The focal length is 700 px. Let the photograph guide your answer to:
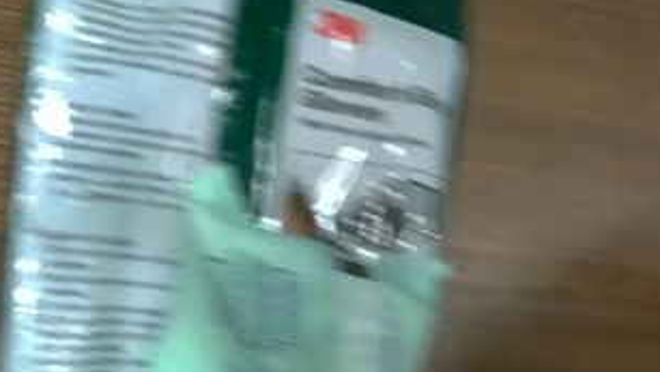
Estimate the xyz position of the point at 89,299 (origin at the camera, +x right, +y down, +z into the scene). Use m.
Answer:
(-0.062, 0.030, 0.173)

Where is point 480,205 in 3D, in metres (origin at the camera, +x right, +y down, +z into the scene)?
(0.049, 0.007, 0.248)

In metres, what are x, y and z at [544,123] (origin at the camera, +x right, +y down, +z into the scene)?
(0.073, -0.022, 0.262)

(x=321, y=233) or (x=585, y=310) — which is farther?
(x=585, y=310)

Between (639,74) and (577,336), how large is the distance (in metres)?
0.099

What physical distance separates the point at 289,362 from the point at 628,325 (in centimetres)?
14.0

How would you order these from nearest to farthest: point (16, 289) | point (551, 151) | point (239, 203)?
point (16, 289) → point (239, 203) → point (551, 151)

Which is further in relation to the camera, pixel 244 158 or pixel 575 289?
pixel 575 289

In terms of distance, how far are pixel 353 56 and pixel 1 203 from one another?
0.111m

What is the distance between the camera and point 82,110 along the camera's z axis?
0.580ft

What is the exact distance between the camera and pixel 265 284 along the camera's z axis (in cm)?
19.6

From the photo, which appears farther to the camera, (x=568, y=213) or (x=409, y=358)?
(x=568, y=213)

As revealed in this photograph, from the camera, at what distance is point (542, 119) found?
0.857 ft

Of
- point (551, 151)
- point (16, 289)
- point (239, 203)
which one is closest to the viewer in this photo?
point (16, 289)

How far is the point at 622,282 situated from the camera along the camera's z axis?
27.2cm

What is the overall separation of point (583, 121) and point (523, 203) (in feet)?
0.130

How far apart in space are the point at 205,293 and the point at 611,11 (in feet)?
0.614

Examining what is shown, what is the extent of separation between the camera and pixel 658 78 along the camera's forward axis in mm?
285

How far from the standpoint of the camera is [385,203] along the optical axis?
0.218 m

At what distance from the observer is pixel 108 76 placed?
18.1 centimetres

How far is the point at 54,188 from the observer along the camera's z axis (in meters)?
0.172

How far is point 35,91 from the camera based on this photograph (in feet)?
0.563
